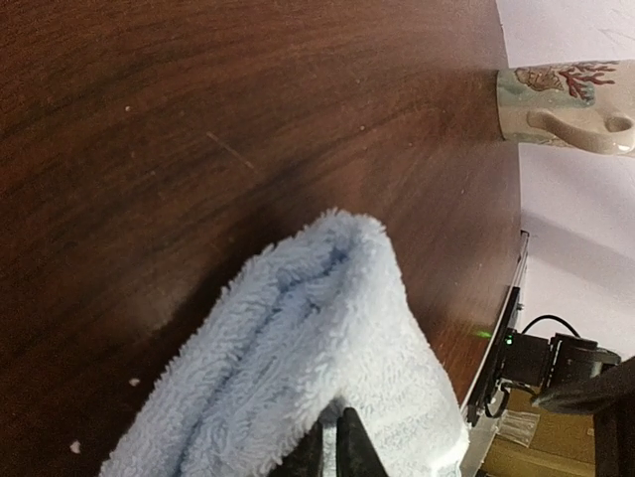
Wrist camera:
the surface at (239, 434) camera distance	0.06 meters
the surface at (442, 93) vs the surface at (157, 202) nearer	The surface at (157, 202)
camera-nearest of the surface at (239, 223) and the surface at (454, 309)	The surface at (239, 223)
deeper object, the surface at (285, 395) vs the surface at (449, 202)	The surface at (449, 202)
